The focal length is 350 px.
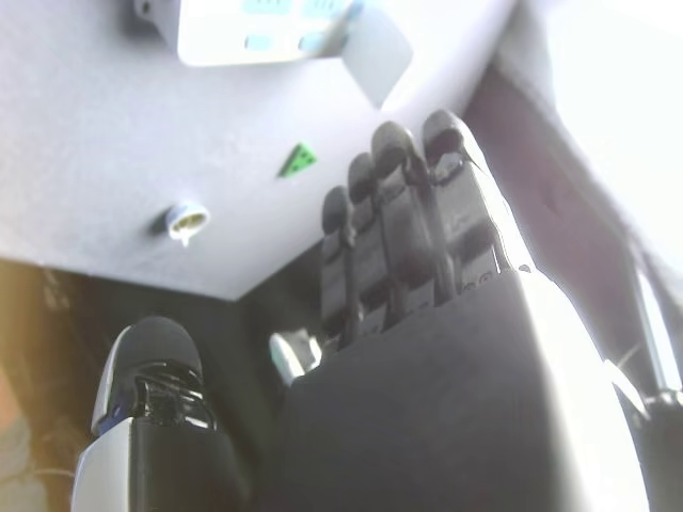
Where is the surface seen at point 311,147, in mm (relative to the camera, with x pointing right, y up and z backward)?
(-68, 156, -439)

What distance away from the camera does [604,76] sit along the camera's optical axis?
0.51 meters

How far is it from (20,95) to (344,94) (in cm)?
28.6

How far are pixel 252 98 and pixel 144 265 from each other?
0.756ft

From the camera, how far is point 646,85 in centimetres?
47.1

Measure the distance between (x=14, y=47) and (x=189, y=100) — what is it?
10.8cm

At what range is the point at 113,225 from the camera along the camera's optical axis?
316 millimetres

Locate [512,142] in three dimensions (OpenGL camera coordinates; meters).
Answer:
(0.290, 0.256, -0.692)

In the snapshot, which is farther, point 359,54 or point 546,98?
point 546,98

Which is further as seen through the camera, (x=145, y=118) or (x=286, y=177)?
(x=286, y=177)

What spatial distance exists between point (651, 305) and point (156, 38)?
0.69 meters

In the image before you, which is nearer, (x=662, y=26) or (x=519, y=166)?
(x=662, y=26)

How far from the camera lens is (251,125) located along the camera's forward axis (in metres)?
0.33

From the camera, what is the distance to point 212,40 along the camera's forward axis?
7.85 inches

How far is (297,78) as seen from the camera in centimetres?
32.2

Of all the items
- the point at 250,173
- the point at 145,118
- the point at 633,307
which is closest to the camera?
the point at 145,118

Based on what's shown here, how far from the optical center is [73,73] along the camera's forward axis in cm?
19.2

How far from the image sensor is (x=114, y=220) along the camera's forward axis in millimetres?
311

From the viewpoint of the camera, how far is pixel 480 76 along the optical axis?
64.4 cm

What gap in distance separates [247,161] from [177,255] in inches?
6.07

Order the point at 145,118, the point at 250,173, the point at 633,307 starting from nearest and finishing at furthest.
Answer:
the point at 145,118 < the point at 250,173 < the point at 633,307

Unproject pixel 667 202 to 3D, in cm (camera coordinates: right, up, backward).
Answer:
(47.4, 11.0, -54.4)

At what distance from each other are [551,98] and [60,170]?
26.24 inches
